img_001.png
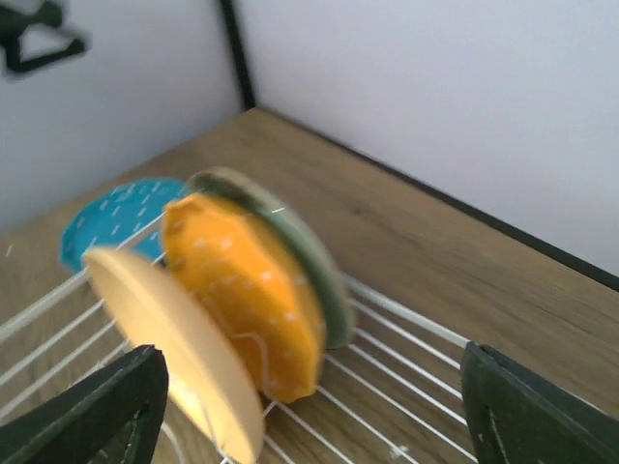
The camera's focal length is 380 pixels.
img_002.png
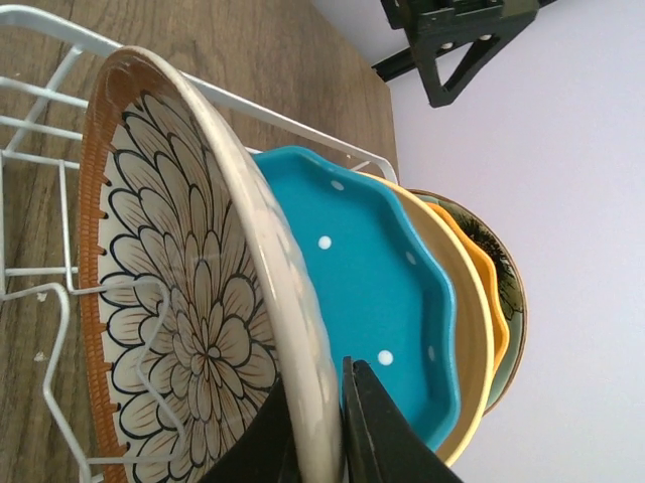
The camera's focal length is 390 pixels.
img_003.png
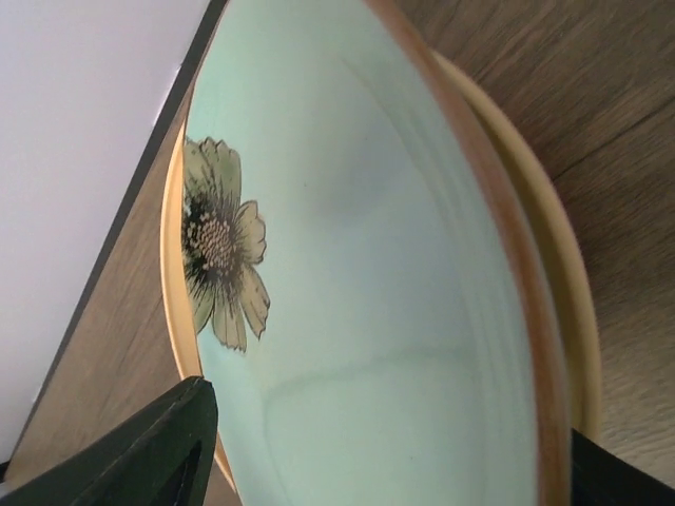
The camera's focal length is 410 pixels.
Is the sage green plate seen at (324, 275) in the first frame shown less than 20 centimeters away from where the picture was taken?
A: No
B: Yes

A

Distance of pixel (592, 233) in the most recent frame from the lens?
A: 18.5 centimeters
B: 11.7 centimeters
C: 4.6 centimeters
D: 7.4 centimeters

B

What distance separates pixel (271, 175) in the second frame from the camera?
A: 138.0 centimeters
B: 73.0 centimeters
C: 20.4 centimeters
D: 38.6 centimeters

C

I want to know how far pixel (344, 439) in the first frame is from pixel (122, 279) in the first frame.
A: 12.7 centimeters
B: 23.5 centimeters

B

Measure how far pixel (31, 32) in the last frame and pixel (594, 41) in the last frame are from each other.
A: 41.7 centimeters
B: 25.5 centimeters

B

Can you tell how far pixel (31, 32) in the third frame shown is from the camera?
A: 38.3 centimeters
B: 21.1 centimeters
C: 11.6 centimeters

B

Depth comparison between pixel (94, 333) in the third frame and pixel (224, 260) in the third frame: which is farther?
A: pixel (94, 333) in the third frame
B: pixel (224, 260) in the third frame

A

